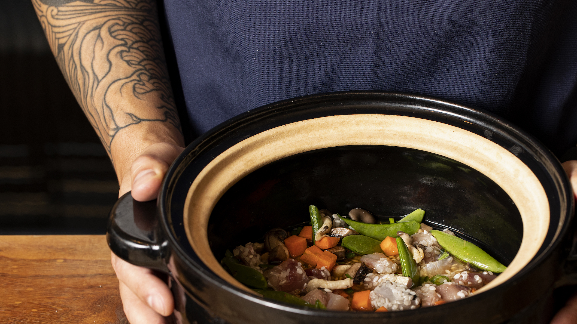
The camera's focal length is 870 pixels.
How long is the sliced mushroom at column 329, row 284 in reality? In metres, please.
Answer:
about 0.029 metres
what is distance of the snow pea pod at column 382, row 228 to the camera
In metres, please.
Answer:
about 0.603 metres
